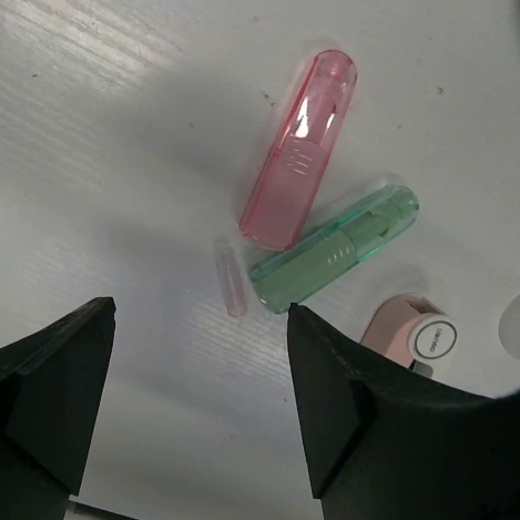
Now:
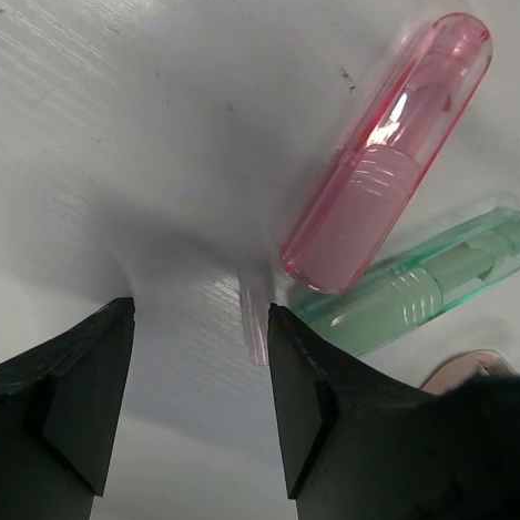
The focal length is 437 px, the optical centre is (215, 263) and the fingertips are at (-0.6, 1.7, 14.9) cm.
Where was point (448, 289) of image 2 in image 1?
[360, 246]
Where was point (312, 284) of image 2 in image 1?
[263, 244]
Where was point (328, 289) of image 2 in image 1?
[276, 247]
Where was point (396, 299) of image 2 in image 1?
[325, 255]
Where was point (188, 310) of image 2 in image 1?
[173, 282]
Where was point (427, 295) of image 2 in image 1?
[345, 251]
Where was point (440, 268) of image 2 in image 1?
[353, 231]
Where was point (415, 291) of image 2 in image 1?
[337, 248]
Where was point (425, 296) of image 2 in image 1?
[344, 251]
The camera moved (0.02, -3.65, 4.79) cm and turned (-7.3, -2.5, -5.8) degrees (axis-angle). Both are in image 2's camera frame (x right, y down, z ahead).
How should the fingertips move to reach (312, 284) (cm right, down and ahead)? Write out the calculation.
Match in image 1: (263, 244)
Lens distortion: small
Without the rotation = (263, 244) rotated by (7.3, 2.5, 5.8) degrees = (288, 193)
Parallax in y = 193 - 284 = -91 px
Pixels from centre = 193 - 263 = -70 px
Depth = (focal length * move down - pixels from centre * move ahead) / parallax = (437 * (-3.65) - (-70) * 4.79) / (-91) = (-1595.05 - (-335.3)) / (-91) = -1259.75 / (-91) = 13.8 cm
Right of the camera = (x - centre x) * depth / focal length = (312 - 215) * 13.8 / 437 = 3.1 cm
Down from the camera = (y - centre y) * depth / focal length = (284 - 263) * 13.8 / 437 = 0.7 cm
Offset = (right, down, depth) - fingertips = (3.1, 0.7, 13.8) - (-0.6, 1.7, 14.9) = (3.7, -1.0, -1.1) cm
If I closed now, would that point be between the fingertips? maybe
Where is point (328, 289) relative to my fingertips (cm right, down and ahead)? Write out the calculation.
Match in image 1: (276, 247)
Lens distortion: small
Without the rotation = (276, 247) rotated by (7.3, 2.5, 5.8) degrees = (301, 198)
Parallax in y = 198 - 289 = -91 px
Pixels from centre = 198 - 263 = -65 px
Depth = (focal length * move down - pixels from centre * move ahead) / parallax = (437 * (-3.65) - (-65) * 4.79) / (-91) = (-1595.05 - (-311.35)) / (-91) = -1283.7 / (-91) = 14.1 cm
Right of the camera = (x - centre x) * depth / focal length = (328 - 215) * 14.1 / 437 = 3.6 cm
Down from the camera = (y - centre y) * depth / focal length = (289 - 263) * 14.1 / 437 = 0.8 cm
Offset = (right, down, depth) - fingertips = (3.6, 0.8, 14.1) - (-0.6, 1.7, 14.9) = (4.2, -0.9, -0.8) cm
If I closed now, would that point be between the fingertips? maybe
